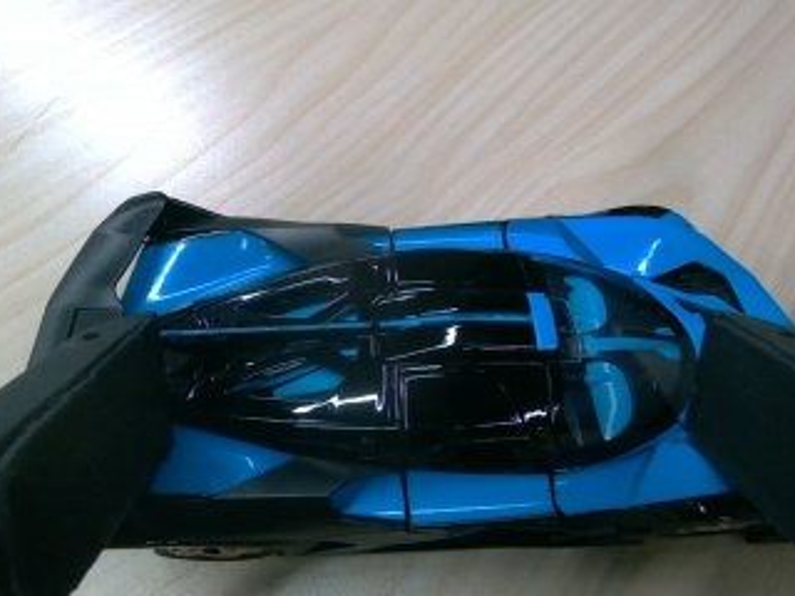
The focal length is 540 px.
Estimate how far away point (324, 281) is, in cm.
9.3
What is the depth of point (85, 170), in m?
0.164
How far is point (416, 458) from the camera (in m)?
0.082
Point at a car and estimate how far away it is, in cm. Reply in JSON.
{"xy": [431, 376], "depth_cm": 8.4}
